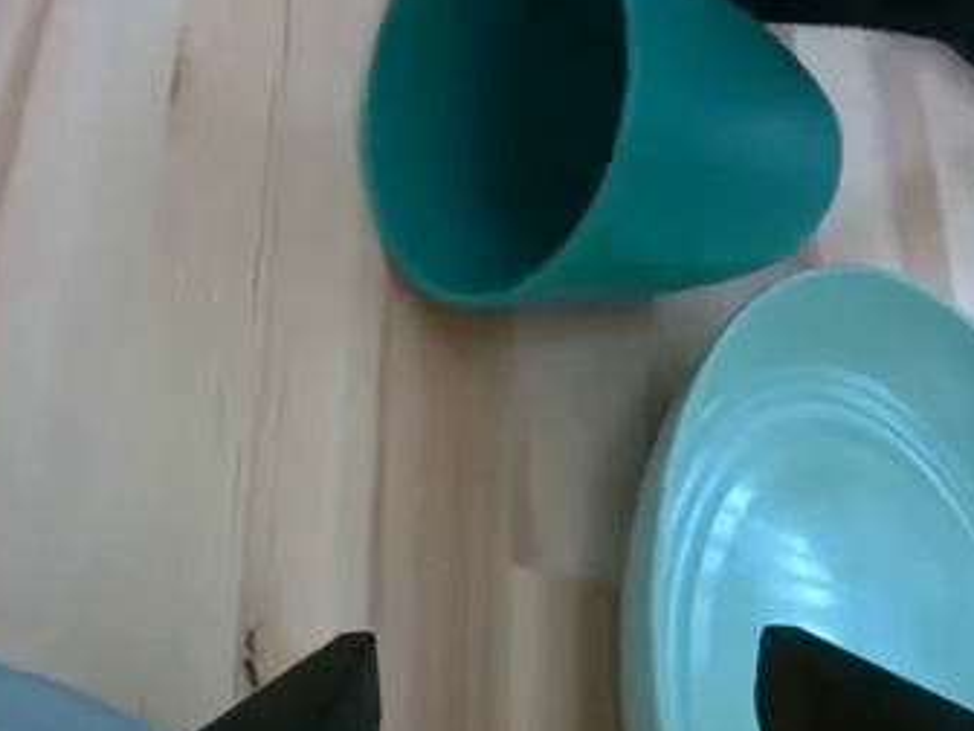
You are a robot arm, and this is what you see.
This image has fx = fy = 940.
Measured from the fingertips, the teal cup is 16.8cm away.
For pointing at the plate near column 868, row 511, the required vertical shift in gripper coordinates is down.
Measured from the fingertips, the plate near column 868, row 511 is 20.7cm away.
